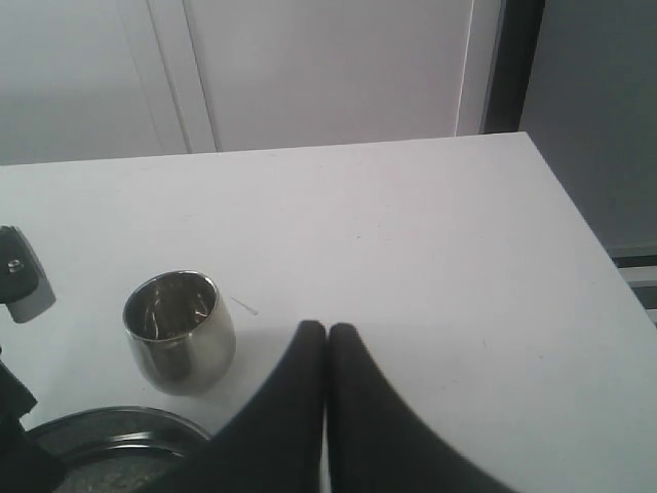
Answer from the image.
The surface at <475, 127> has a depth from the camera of 1.094 meters.
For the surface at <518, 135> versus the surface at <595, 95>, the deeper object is the surface at <595, 95>.
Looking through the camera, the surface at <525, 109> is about 1.019 meters away.
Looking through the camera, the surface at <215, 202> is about 0.609 meters away.
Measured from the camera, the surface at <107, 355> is 0.440 meters away.
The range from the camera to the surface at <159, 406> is 0.398 meters.
